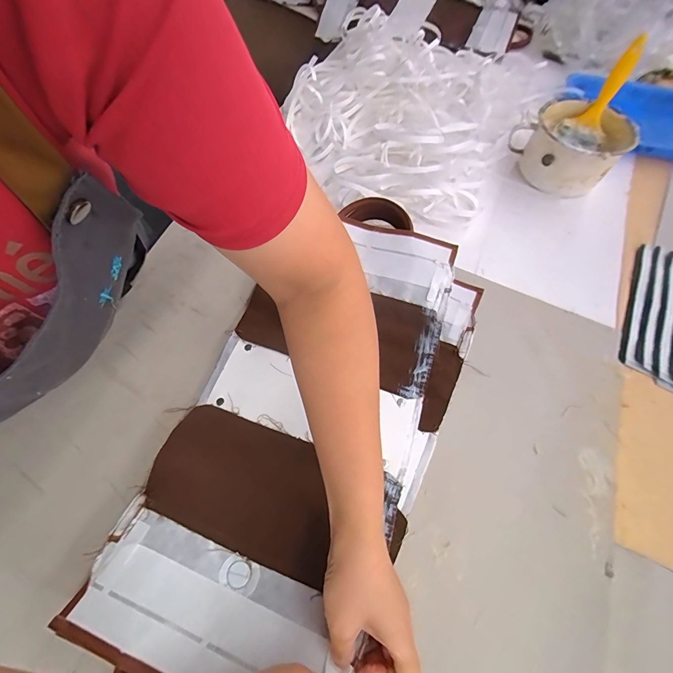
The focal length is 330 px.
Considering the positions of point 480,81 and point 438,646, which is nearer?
point 438,646

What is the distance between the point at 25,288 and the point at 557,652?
502 millimetres

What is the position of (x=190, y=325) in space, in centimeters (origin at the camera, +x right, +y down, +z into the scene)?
(-19.4, -1.4, 44.1)

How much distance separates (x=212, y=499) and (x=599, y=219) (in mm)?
669

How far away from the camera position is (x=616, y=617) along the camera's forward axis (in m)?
0.312

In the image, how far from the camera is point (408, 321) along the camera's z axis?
434mm

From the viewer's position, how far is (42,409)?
0.382 m

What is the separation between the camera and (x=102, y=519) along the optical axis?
1.156 feet

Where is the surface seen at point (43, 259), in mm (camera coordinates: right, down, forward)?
(-156, -41, 177)

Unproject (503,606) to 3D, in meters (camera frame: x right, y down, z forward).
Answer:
(0.159, 0.257, 0.317)

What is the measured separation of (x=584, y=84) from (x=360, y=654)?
0.979 meters

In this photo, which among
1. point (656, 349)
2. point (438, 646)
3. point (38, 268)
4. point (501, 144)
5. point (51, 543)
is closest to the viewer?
point (38, 268)

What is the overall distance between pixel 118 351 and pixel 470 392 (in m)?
0.448

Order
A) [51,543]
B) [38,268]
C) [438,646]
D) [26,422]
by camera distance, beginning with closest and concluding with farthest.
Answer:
[38,268], [438,646], [51,543], [26,422]

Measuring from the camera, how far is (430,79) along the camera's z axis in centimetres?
64.0

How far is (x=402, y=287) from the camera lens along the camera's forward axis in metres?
0.440

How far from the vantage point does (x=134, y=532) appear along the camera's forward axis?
311 millimetres

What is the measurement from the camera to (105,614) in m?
0.270

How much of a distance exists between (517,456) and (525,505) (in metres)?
0.050

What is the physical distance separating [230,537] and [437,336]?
316 millimetres

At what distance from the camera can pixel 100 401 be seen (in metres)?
0.396

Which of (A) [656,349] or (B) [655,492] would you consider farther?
(A) [656,349]
